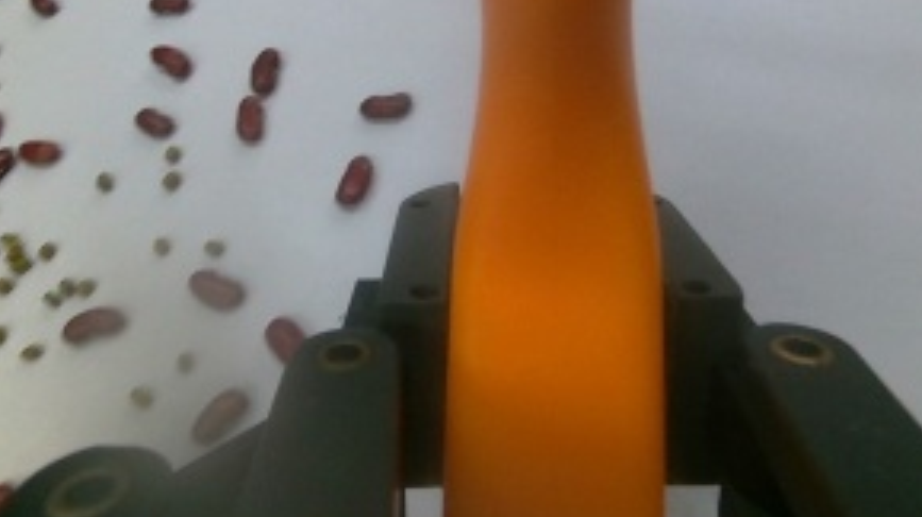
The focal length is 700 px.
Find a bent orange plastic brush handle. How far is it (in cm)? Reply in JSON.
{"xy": [556, 470], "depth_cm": 7.0}
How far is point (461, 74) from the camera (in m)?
0.22
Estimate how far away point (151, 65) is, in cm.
24.1
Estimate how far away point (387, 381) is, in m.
0.07
